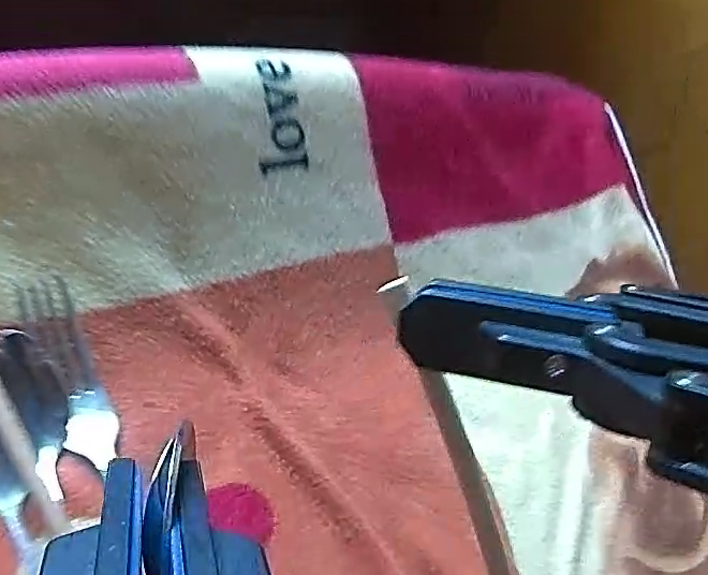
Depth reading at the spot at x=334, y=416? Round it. 25 cm
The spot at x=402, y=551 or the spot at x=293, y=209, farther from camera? the spot at x=293, y=209
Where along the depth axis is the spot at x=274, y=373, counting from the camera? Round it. 25 cm
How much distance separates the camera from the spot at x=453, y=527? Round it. 24 cm
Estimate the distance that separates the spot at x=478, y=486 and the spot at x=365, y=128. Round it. 18 cm
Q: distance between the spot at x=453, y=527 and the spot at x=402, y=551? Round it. 3 cm
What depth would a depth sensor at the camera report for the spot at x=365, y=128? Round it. 31 cm
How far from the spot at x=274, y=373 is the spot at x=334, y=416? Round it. 3 cm
